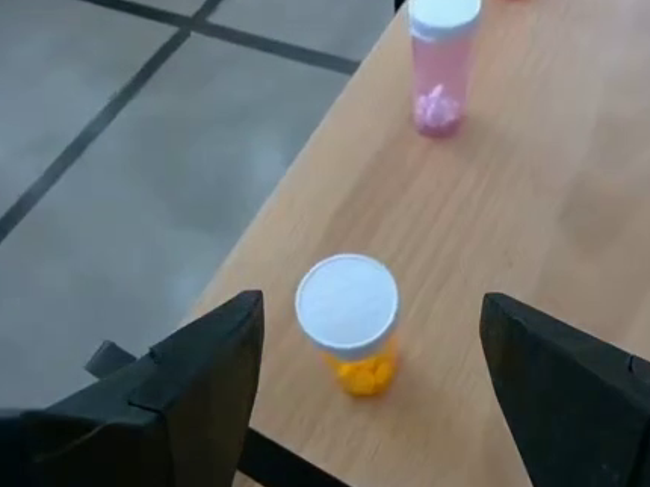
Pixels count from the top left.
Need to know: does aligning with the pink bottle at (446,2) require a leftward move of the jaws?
no
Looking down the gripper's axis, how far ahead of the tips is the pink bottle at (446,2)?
10.0 cm
